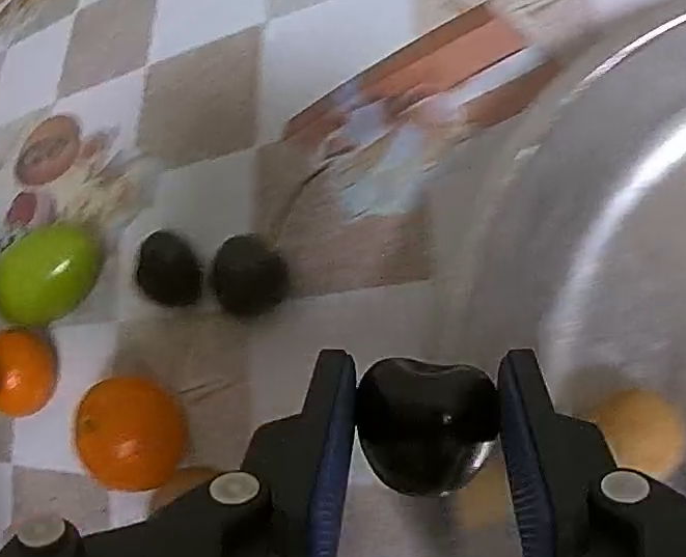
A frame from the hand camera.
Distance of the spot at 569,219 relative to the spot at 106,83?
[1] 427 mm [2] 779 mm [3] 128 mm [4] 234 mm
[4] 234 mm
Can you see whether the spot at 220,266 or the spot at 569,219 is farther from the camera?
[1] the spot at 220,266 [2] the spot at 569,219
[1] the spot at 220,266
What depth would a depth sensor at the camera report for the spot at 602,29?
[1] 189 mm [2] 98 mm
[1] 189 mm
Need depth of the spot at 450,335 from the camera.
[1] 42 mm [2] 80 mm [3] 293 mm [4] 153 mm
[4] 153 mm
Determine whether the spot at 106,83 or the spot at 613,205 is closer to the camera.
[1] the spot at 613,205 [2] the spot at 106,83
[1] the spot at 613,205
From the spot at 23,70, how far is the spot at 220,266?
[1] 33 mm [2] 120 mm [3] 63 mm [4] 229 mm
[4] 229 mm
Camera distance of the spot at 23,70?
[1] 158 mm [2] 332 mm
[2] 332 mm
